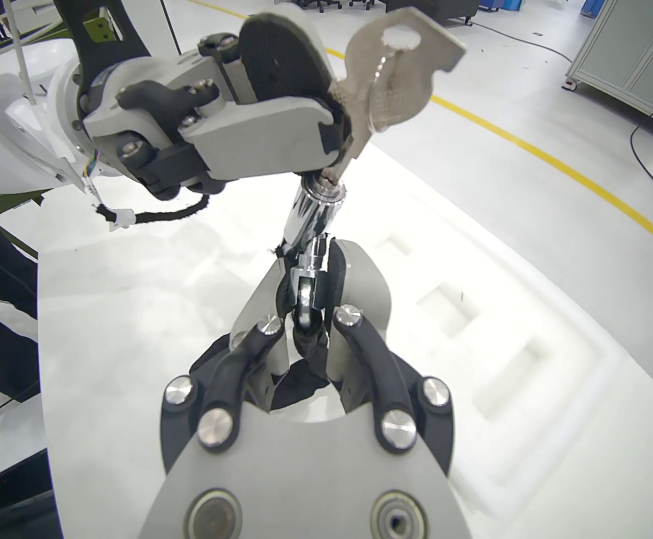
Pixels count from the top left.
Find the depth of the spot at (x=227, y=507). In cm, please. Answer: About 4.6 centimetres.
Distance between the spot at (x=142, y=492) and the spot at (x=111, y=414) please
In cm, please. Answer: About 8.6 centimetres.
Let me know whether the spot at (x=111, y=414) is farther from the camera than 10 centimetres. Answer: Yes.
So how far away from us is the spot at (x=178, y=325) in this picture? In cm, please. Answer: About 29.9 centimetres.
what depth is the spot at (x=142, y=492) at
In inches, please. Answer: About 8.4 inches.
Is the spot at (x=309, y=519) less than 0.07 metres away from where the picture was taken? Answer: Yes.
